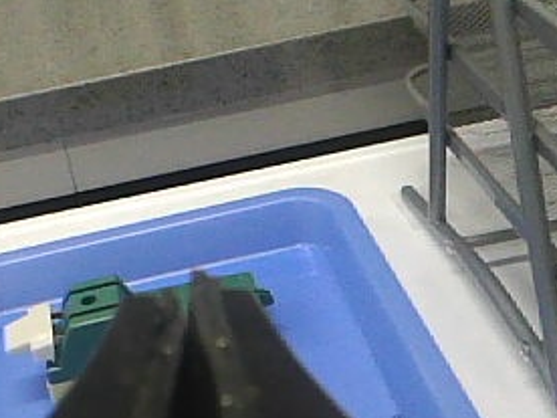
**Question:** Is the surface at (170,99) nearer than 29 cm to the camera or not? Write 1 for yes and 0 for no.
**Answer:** 0

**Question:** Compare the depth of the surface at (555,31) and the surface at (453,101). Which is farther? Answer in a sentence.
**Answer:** Comparing the surface at (555,31) with the surface at (453,101), the object at greater depth is the surface at (453,101).

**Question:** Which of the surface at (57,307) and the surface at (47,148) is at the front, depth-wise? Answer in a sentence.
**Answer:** Out of the surface at (57,307) and the surface at (47,148), closest to the camera is the surface at (57,307).

